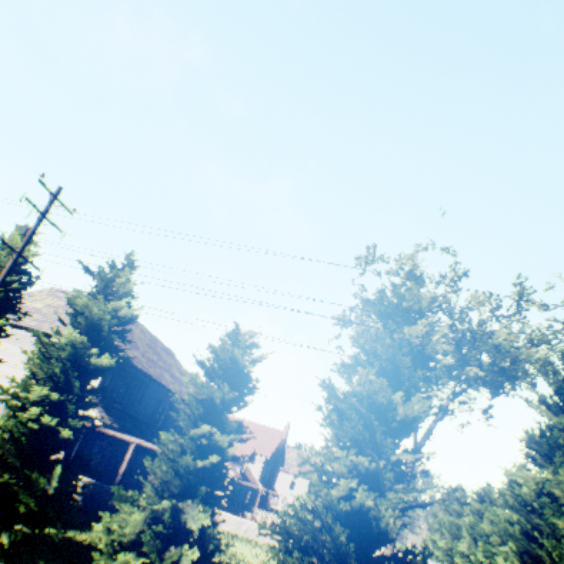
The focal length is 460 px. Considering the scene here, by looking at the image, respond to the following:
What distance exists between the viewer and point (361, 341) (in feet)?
49.1

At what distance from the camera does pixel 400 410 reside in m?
12.5

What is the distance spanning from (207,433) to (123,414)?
43.8 feet

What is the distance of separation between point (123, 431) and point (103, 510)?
433cm

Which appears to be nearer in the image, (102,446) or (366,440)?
(366,440)

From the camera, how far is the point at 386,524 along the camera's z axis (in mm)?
11304

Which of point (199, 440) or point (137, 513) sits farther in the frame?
point (199, 440)

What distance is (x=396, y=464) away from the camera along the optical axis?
13459 mm

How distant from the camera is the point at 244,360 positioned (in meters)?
15.0

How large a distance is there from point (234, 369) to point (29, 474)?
723 centimetres

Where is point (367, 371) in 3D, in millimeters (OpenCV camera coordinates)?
(2788, 2983, 14370)

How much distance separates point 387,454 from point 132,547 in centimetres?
765

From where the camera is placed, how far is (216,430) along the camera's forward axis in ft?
46.2

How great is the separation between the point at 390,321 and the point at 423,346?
1529 mm

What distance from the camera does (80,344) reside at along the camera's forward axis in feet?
55.2

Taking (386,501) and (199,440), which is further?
(199,440)

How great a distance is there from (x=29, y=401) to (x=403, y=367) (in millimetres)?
12277

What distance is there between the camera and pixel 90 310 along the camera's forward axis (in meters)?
16.6

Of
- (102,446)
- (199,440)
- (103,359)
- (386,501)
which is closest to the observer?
(386,501)

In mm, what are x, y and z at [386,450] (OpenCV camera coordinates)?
(2985, 4858, 12500)

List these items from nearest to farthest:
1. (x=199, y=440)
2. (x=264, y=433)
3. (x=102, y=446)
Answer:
(x=199, y=440), (x=102, y=446), (x=264, y=433)

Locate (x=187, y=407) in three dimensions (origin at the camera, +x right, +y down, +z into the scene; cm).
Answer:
(-302, 419, 1480)

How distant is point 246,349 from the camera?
15.1 metres
